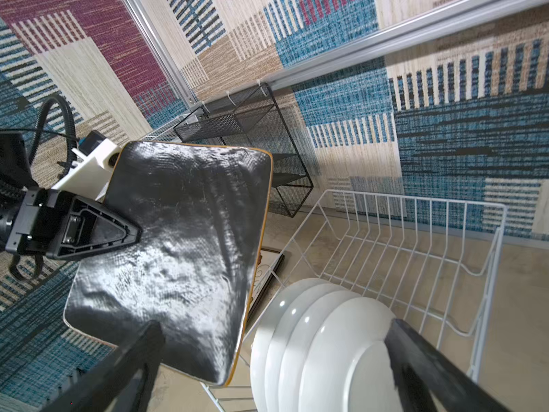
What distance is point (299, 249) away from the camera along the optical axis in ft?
2.082

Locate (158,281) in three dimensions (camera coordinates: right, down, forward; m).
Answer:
(-0.119, 0.072, 0.238)

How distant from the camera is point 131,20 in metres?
0.678

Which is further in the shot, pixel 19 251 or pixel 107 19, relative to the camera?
pixel 107 19

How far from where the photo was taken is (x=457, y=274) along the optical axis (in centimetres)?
42.3

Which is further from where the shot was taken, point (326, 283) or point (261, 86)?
point (261, 86)

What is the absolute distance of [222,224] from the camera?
0.233m

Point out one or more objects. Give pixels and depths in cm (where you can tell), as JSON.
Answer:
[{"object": "square plate", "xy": [178, 250], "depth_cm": 24.1}, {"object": "dish rack", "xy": [413, 232]}]

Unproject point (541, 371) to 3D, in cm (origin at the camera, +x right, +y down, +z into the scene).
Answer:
(34.4, 19.9, 29.8)

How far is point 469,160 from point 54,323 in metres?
1.047

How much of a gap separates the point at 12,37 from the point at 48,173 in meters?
0.291

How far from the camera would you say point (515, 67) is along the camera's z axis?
1.039 ft

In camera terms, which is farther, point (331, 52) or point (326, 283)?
point (331, 52)

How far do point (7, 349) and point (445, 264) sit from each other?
1.023 meters

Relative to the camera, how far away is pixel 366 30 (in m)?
0.387

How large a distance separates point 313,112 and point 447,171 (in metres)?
0.307

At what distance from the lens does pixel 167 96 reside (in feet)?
2.539

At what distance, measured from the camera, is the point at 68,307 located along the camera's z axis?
248mm
